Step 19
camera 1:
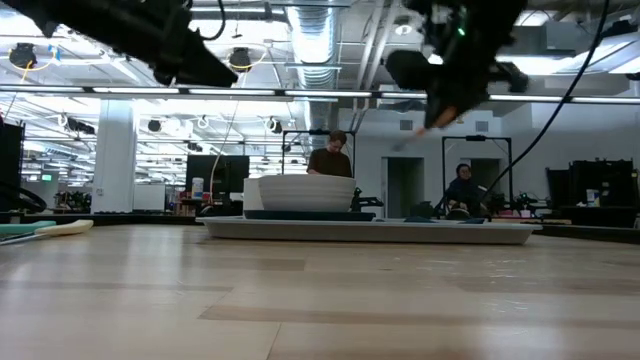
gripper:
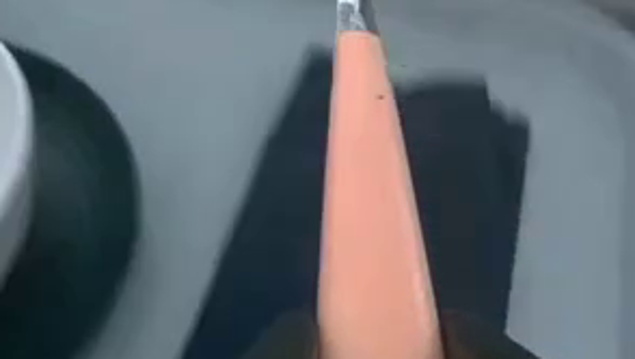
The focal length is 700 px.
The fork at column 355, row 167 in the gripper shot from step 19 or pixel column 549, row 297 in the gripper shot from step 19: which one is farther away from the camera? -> pixel column 549, row 297 in the gripper shot from step 19
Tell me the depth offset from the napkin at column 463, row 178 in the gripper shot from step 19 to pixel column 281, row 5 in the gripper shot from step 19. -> approximately 7.3 cm
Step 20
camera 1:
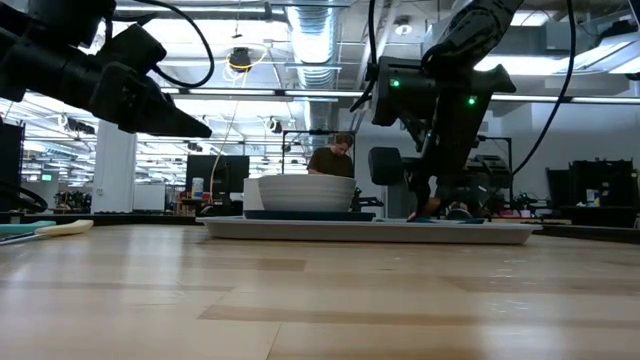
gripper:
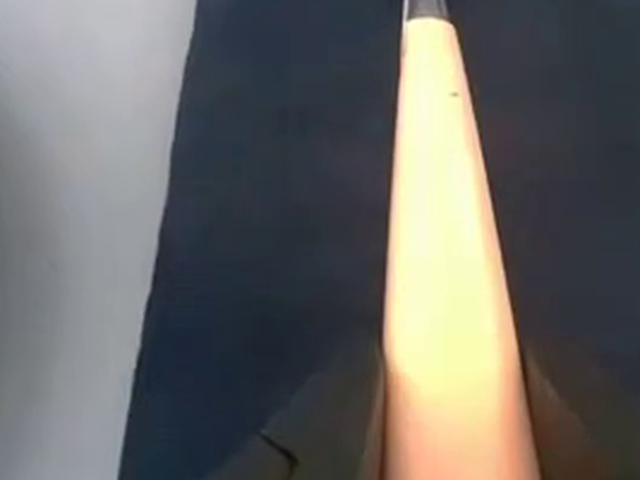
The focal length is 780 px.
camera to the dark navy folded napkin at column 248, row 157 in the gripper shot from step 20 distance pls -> approximately 15.1 cm
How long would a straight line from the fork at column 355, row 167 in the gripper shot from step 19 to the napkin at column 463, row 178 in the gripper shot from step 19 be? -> approximately 19.5 cm
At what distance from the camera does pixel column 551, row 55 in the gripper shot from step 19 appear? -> approximately 36.8 cm
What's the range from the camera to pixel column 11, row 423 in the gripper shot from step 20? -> approximately 14.3 cm
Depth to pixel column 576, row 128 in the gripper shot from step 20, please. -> approximately 14.9 cm
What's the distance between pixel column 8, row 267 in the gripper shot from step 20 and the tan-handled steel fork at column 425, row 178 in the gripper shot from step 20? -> approximately 8.8 cm
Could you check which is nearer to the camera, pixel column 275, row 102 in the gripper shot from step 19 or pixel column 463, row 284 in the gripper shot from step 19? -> pixel column 463, row 284 in the gripper shot from step 19
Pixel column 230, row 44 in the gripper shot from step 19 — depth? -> approximately 36.0 cm
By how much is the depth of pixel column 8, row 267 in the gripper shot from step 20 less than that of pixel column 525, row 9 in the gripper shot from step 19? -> 21.0 cm
